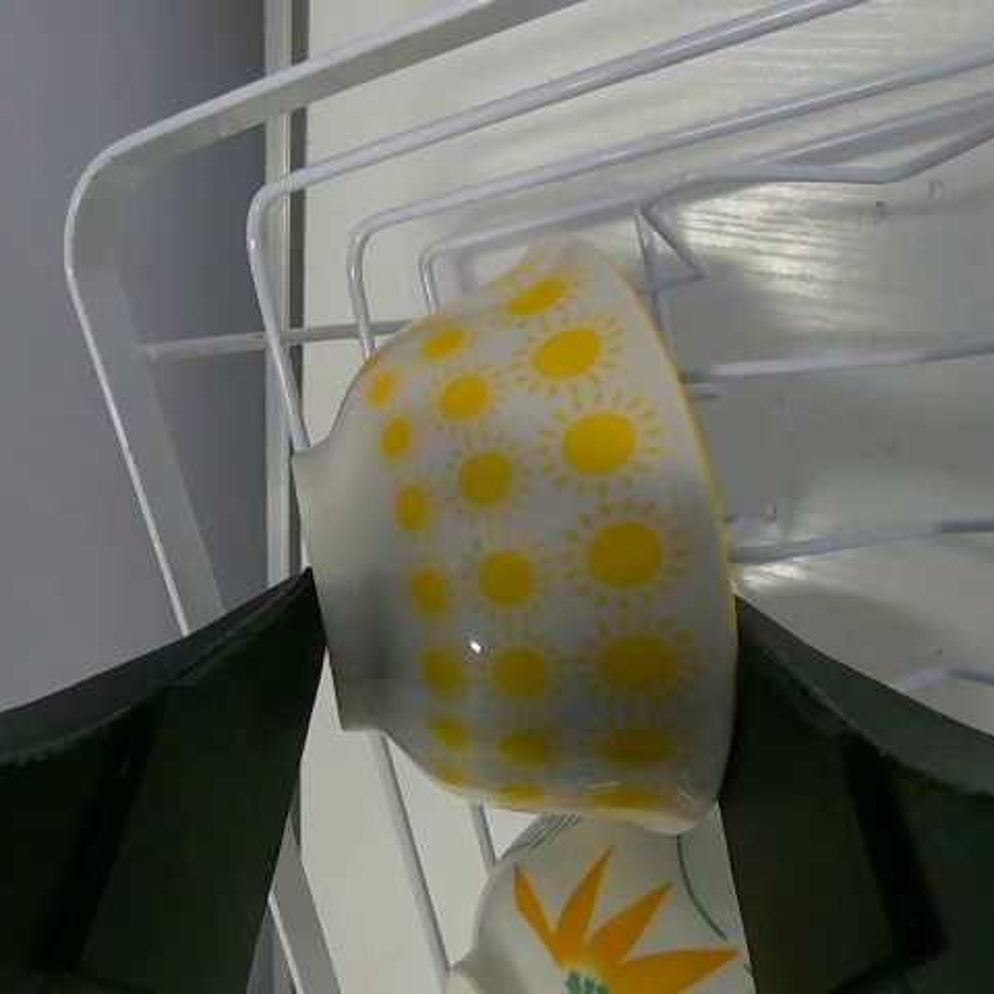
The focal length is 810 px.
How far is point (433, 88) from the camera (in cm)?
22.7
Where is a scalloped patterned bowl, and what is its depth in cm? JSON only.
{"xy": [510, 508], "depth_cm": 10.9}
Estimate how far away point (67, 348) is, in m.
0.230
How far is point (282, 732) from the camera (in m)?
0.126
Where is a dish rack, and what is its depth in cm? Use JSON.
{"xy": [883, 150], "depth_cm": 19.2}
